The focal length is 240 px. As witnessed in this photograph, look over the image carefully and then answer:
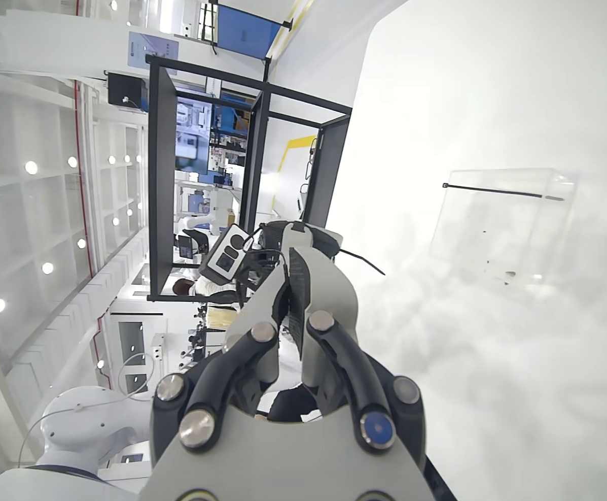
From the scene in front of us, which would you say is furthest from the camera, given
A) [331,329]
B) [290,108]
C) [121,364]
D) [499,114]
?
[121,364]

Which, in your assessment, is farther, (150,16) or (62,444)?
(150,16)

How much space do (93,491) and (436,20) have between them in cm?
77.6

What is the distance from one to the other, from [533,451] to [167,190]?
1010mm

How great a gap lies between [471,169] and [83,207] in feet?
16.218

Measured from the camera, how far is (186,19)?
2873mm

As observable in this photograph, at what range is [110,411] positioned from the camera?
1.294 ft

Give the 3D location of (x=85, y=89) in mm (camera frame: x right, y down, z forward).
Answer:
(-3158, -2318, 3159)

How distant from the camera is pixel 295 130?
260.8 centimetres

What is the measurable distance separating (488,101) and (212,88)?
2547 millimetres

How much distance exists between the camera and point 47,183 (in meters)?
2.871

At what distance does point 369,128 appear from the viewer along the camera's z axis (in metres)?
0.465

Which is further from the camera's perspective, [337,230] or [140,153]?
[140,153]

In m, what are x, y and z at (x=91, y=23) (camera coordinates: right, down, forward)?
(-1.930, -2.057, 1.881)

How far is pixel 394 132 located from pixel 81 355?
14.845ft

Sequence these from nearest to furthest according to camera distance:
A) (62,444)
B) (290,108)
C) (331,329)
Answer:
(331,329), (62,444), (290,108)

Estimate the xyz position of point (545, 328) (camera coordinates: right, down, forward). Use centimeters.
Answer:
(20.5, 6.6, 19.8)

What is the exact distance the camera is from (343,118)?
90.9 cm

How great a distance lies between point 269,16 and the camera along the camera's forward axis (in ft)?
9.199

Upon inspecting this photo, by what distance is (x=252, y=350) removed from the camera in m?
0.080

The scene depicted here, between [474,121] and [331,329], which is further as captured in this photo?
[474,121]

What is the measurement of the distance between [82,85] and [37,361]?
365.8 cm

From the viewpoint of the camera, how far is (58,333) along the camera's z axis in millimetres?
2778
